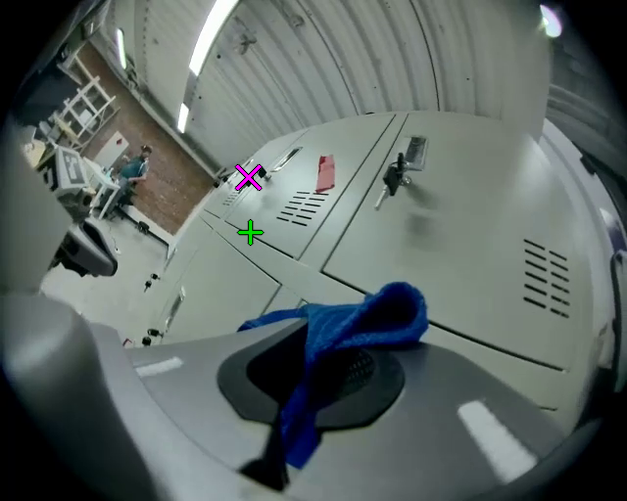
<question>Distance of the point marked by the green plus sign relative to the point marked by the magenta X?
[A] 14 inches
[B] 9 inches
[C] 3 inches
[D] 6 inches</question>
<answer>[D]</answer>
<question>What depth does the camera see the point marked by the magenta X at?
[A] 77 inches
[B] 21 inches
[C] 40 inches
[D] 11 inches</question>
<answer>[D]</answer>
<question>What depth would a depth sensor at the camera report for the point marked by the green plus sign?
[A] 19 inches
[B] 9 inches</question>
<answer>[B]</answer>
